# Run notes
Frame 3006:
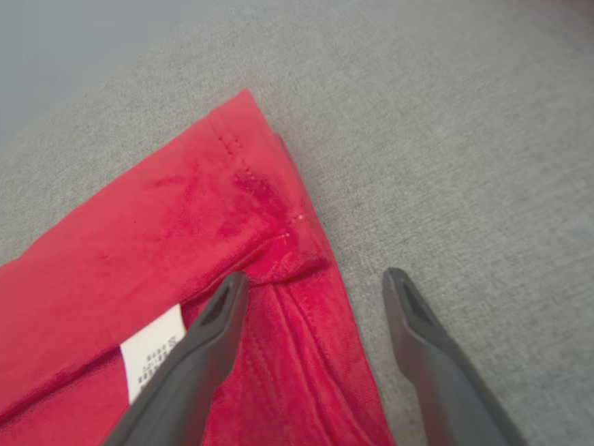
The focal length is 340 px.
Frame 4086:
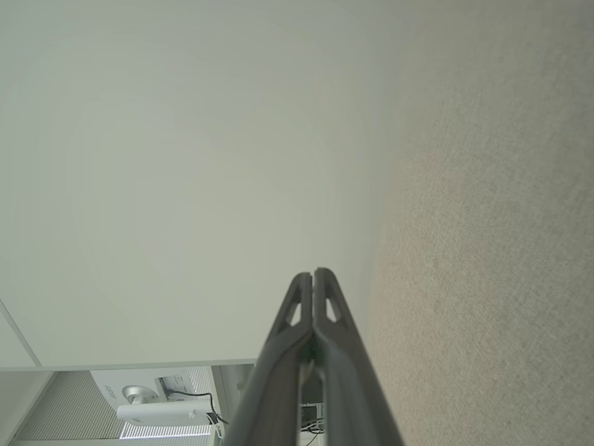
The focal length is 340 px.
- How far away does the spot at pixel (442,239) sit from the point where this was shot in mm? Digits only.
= 253
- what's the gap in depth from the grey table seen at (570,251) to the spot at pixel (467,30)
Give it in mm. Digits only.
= 88
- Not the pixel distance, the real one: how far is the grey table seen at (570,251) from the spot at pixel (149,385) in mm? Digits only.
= 1390
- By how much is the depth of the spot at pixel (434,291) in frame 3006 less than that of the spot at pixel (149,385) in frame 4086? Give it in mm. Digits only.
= 1115
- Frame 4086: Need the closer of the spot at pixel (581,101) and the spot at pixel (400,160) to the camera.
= spot at pixel (581,101)
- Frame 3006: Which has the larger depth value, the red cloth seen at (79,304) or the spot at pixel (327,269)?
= red cloth seen at (79,304)
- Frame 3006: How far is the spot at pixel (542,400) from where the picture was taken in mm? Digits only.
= 75
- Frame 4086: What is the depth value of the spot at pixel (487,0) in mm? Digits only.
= 205
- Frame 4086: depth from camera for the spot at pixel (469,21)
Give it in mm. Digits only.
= 226
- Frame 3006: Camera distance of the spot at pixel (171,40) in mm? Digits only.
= 253
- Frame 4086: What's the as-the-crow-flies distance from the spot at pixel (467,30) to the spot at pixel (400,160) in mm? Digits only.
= 150
